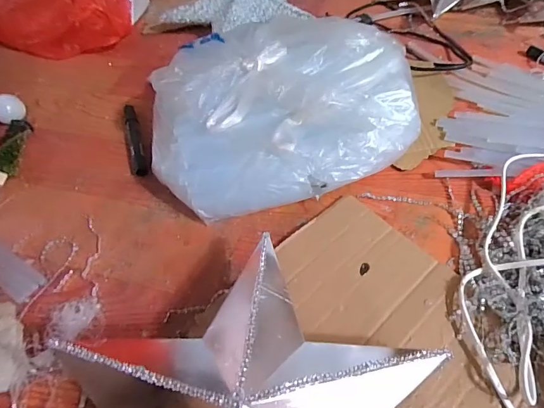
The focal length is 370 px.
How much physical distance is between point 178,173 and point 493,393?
337mm

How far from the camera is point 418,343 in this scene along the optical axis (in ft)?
0.97

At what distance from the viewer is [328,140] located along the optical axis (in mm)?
375

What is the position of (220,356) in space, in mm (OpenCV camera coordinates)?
(-32, 96, 242)

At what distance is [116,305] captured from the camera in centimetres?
36.4

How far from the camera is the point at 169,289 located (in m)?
0.37

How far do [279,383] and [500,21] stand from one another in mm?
657

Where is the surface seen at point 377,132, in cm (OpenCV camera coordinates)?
(10.5, -7.1, 36.0)

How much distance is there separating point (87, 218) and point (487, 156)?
1.483 feet

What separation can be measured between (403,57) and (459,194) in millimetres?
164

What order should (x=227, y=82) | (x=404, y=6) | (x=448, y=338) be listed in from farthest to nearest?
1. (x=404, y=6)
2. (x=227, y=82)
3. (x=448, y=338)

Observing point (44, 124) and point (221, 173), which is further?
point (44, 124)

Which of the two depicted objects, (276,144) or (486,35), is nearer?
(276,144)

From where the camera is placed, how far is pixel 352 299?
33.1 centimetres

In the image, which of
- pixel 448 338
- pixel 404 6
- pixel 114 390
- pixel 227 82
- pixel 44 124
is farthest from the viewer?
pixel 404 6

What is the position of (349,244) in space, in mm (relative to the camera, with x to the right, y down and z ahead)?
(78, 40, 362)

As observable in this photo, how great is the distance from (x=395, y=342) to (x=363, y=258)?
82 millimetres

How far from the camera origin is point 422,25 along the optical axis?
0.59 metres

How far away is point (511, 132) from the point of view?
413 mm

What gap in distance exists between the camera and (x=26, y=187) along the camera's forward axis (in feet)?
1.56

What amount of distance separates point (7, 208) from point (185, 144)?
22.6 cm

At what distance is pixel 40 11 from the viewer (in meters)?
0.66
